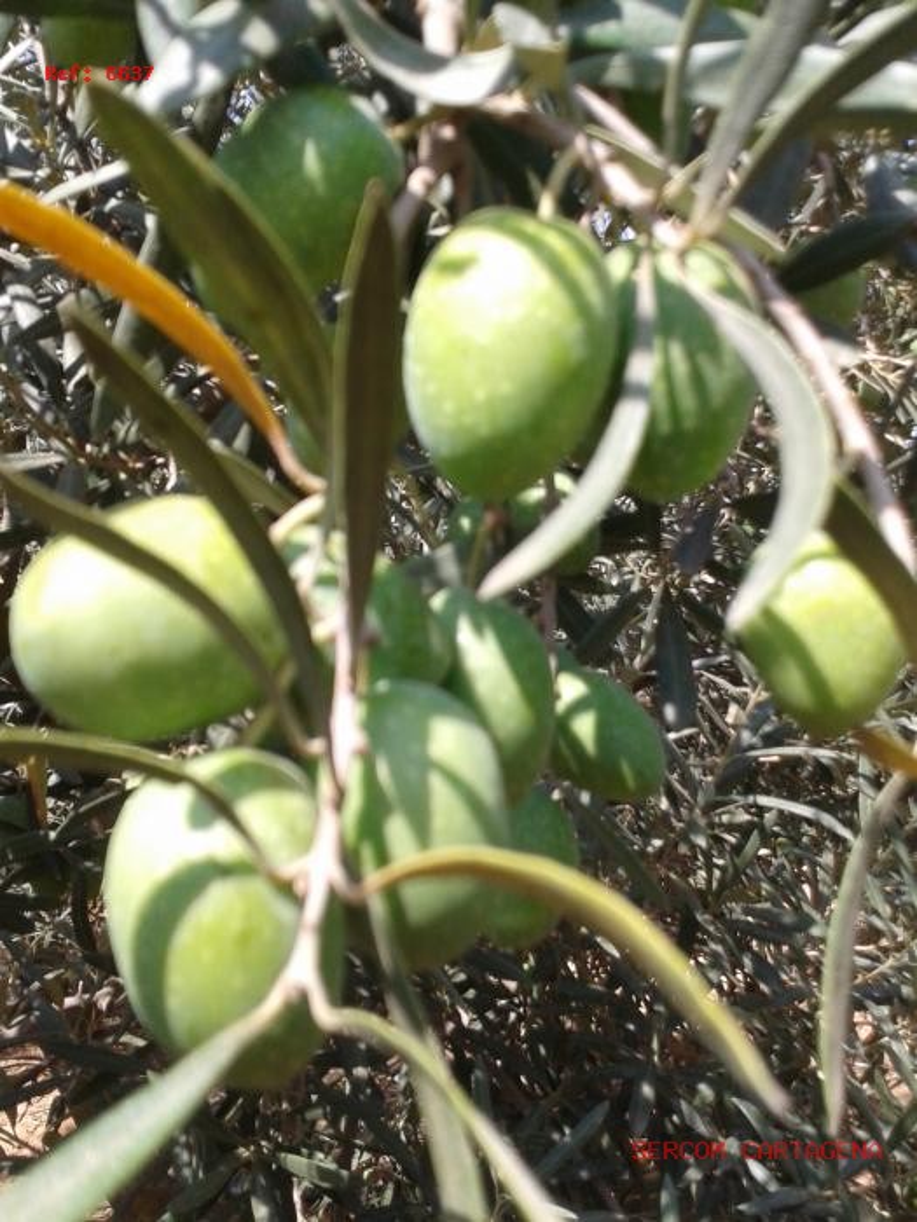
Say the depth of the green olive seen at (215, 908).
A) 7.9 cm
B) 14.9 cm
C) 4.2 cm
B)
Of pixel (610, 173) and the narrow green leaf seen at (365, 391), which sits deeper in the scene?
A) the narrow green leaf seen at (365, 391)
B) pixel (610, 173)
B)
what is distance of pixel (692, 259) to the camera
A) 3.8 cm
B) 16.6 cm
C) 34.7 cm
D) 7.9 cm
B)
So how far away from us is pixel (441, 281) in this picture?
A) 16.2 cm
B) 8.1 cm
A)
The green olive seen at (215, 908) and the narrow green leaf seen at (365, 391): distance?
A) 8.4 cm
B) 4.3 cm
C) 11.7 cm
D) 6.0 cm
B)
Estimate the camera's range to pixel (874, 667).
A) 29.7 cm
B) 18.1 cm
B)
dist pixel (874, 667) to pixel (441, 281)?
A) 5.7 cm
B) 3.5 cm
A)
